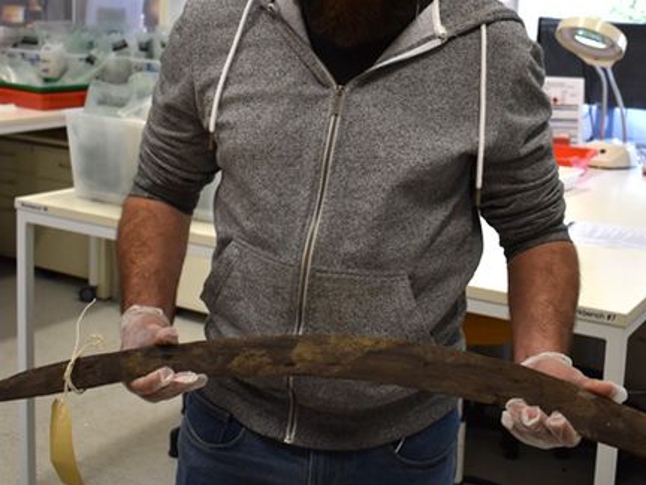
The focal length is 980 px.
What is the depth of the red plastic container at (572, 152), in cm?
354.6
